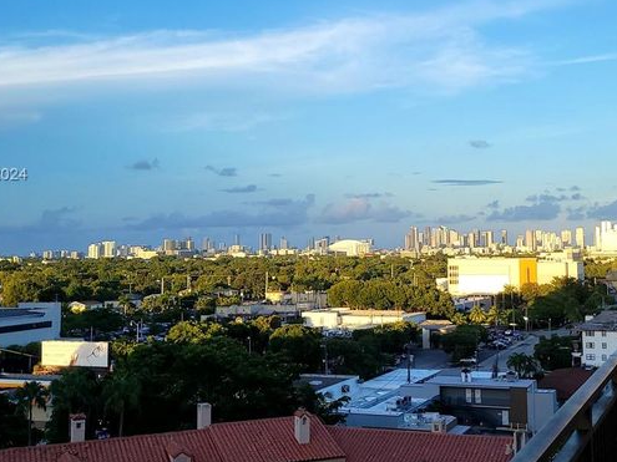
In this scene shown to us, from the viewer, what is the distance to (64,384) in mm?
36588

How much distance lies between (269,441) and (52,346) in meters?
42.8

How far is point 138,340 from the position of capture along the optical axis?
238 feet

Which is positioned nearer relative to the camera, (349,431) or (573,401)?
(573,401)

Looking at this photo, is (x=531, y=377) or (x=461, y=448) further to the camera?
(x=531, y=377)

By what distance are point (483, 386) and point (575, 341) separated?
20.9 meters

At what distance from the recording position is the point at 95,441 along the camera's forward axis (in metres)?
26.5

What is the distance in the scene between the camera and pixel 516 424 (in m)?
36.8

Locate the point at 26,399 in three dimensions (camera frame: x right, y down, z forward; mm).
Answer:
(-13358, 7975, 38578)

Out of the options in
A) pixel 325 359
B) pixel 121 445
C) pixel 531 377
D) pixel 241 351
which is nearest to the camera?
pixel 121 445

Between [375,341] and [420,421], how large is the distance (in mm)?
31971

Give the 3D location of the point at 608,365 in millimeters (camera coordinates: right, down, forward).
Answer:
(1464, 656, 3601)

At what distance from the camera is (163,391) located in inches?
1459

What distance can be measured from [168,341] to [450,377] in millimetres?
20118

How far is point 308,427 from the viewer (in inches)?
1082

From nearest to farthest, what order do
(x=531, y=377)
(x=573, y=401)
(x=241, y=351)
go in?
1. (x=573, y=401)
2. (x=241, y=351)
3. (x=531, y=377)

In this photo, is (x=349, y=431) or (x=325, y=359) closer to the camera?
(x=349, y=431)

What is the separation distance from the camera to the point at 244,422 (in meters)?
28.4

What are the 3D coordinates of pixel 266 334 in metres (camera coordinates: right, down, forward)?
(-3.63, 9.23, 69.76)

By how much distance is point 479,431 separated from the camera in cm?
4016

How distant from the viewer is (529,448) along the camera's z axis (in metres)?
2.16

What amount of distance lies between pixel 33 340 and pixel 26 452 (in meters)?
53.6

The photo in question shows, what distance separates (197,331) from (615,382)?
59.1 meters
